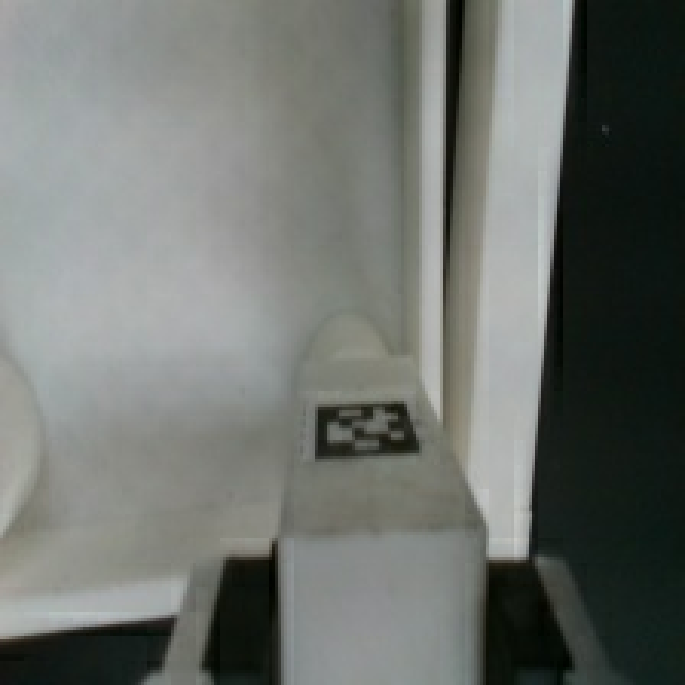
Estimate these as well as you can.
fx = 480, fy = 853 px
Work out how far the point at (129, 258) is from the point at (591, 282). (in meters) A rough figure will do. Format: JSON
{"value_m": 0.15}
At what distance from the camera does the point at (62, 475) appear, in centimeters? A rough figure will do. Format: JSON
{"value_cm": 15}
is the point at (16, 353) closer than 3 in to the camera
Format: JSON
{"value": false}
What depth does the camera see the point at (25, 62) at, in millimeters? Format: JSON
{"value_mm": 137}
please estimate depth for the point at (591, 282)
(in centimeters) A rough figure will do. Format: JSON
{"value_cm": 17}
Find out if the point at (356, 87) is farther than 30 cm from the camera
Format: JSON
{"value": false}
